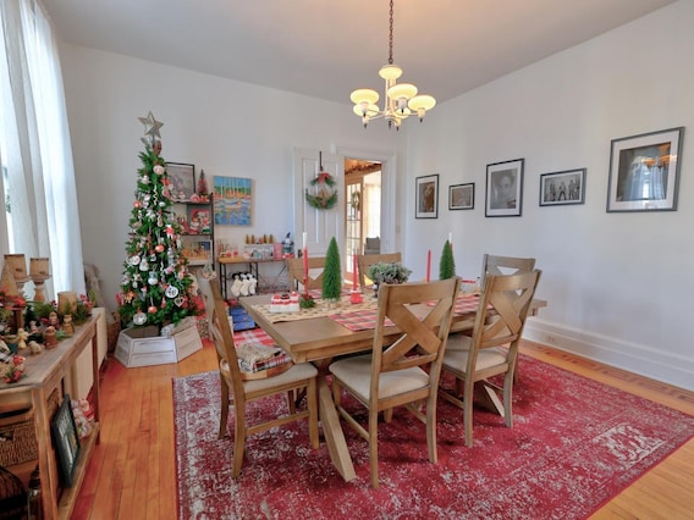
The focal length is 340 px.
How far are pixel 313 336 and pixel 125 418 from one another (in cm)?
162

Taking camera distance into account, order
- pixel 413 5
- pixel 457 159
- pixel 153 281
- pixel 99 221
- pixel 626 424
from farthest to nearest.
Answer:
pixel 457 159, pixel 99 221, pixel 153 281, pixel 413 5, pixel 626 424

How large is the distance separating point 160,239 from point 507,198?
374 cm

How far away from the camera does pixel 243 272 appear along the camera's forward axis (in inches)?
176

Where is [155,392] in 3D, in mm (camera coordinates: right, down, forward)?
(-1448, 1008, 2609)

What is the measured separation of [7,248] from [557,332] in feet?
14.7

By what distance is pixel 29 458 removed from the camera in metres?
1.49

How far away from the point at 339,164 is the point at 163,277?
2775 mm

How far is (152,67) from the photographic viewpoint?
3.81 meters

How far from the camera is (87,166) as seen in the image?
3.62m

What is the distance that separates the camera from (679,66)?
8.46 feet

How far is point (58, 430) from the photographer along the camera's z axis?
1498 mm

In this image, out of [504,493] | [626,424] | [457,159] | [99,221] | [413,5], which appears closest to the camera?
[504,493]

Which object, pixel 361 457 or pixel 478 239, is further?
pixel 478 239

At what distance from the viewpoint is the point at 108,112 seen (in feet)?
12.0

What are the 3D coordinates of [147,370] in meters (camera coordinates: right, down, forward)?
(-1.74, 0.97, 3.00)

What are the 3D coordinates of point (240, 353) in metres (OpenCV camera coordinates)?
(-0.61, 0.53, 1.94)

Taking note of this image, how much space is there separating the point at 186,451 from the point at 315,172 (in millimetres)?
3591

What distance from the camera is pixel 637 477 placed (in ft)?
5.50

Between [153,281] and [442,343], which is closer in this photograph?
[442,343]

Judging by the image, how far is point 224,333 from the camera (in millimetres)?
1617

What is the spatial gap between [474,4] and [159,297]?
12.0ft

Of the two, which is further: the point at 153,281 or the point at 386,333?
the point at 153,281
